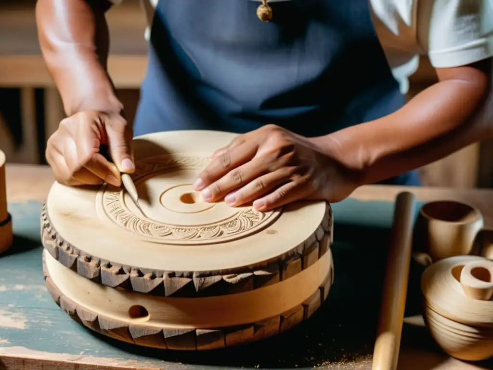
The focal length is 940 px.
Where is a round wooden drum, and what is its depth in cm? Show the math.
Position in the image: (183, 255)
Opposite edges: (43, 237), (331, 272)
Apparent size = √((331 - 43)² + (272 - 237)²) = 290 px
Physical size ≈ 31.0 cm
Depth = focal length · physical size / apparent size = 940 · 31.0 / 290 = 100.5 cm
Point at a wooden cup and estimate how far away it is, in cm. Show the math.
Position in the image: (447, 229)
Opposite edges: (414, 239), (482, 218)
Apparent size = √((482 - 414)² + (239 - 218)²) = 71 px
Physical size ≈ 8.6 cm
Depth = focal length · physical size / apparent size = 940 · 8.6 / 71 = 113.9 cm
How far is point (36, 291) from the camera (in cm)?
112.3
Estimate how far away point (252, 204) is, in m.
1.072
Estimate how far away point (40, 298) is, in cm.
111.0
